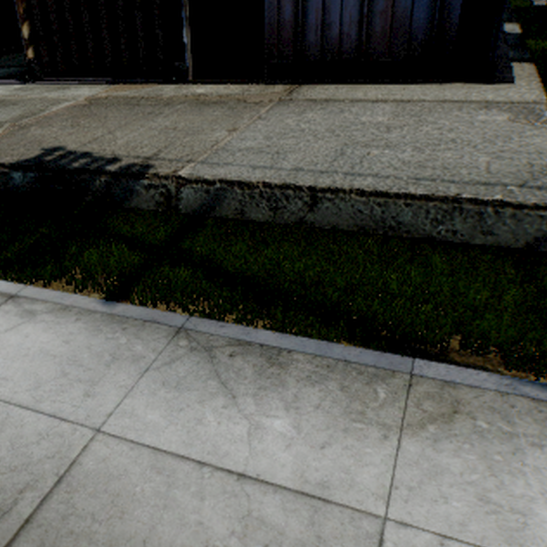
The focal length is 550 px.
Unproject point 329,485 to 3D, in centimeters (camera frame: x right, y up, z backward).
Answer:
(30, -125, -335)

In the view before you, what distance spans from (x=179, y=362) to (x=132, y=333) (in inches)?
24.3

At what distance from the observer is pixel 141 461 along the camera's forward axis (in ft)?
11.2

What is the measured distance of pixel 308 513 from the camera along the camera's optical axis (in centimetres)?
316

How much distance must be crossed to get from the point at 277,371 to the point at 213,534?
1.48m

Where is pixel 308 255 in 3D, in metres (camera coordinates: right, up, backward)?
(0.33, 0.19, -6.16)

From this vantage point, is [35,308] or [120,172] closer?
[35,308]

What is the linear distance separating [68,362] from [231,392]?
54.3 inches

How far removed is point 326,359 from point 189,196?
335 cm

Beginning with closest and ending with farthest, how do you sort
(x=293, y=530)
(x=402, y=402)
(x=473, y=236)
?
1. (x=293, y=530)
2. (x=402, y=402)
3. (x=473, y=236)

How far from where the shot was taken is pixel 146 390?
4.02m

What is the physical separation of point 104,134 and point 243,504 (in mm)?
7163

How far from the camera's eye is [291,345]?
4.57m

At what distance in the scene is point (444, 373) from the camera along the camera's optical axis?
170 inches

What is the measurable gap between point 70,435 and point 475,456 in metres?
2.58

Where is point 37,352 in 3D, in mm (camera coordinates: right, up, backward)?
(-2007, -667, -4399)

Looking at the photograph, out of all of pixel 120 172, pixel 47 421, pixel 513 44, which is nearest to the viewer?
pixel 47 421

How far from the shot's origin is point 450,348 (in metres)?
4.88

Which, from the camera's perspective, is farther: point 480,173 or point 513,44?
point 513,44

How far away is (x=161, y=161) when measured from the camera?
7.36 m

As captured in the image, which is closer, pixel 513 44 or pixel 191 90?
pixel 191 90

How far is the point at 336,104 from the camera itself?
32.8 ft

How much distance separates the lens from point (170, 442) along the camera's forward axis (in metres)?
3.58
